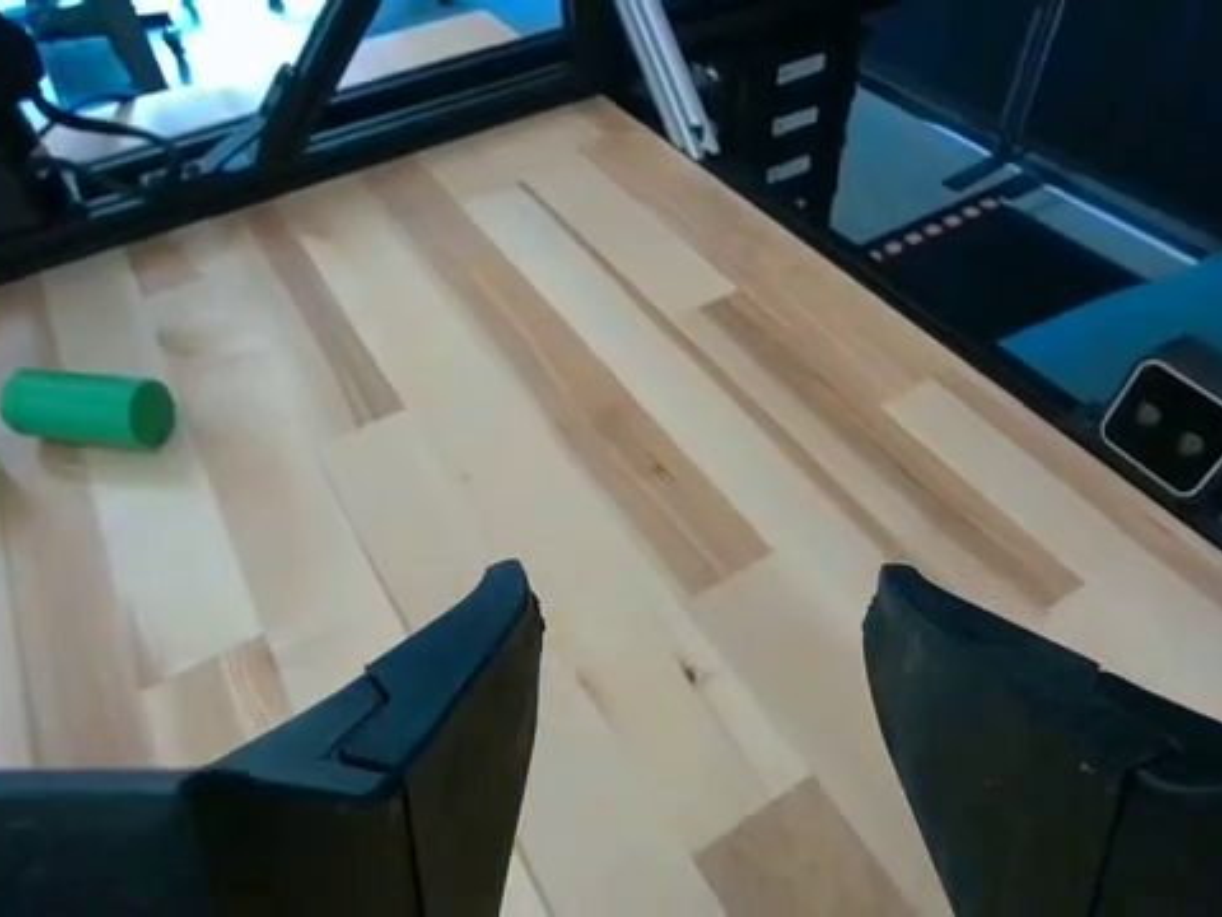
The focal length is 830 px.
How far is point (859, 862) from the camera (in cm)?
24.2
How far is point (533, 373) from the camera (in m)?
0.385
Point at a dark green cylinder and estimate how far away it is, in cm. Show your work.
Location: (82, 408)
Endpoints: (84, 445), (90, 376)
Span in the image = sqrt((90 - 84)^2 + (445 - 376)^2) = 69 px
Real span ≈ 2.9 cm
Distance from the camera = focal length * real span / span in the image = 830 * 2.9 / 69 = 34.9 cm
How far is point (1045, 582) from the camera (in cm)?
30.2
